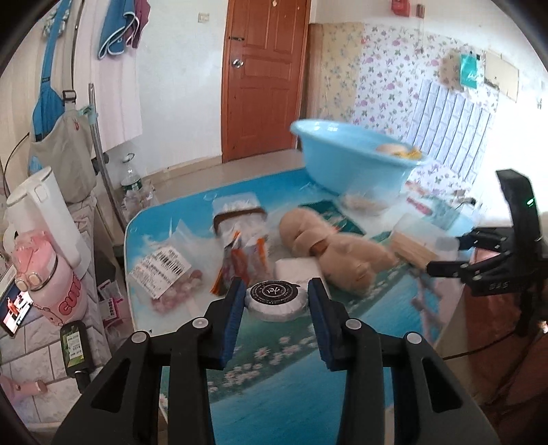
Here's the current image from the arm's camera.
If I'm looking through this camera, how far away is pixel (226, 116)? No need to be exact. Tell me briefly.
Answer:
It's about 1516mm away.
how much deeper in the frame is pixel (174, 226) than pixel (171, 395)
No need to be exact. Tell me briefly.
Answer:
Roughly 207mm.
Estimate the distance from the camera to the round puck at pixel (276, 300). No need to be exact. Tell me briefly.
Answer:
The camera is 112mm from the round puck at pixel (276, 300).
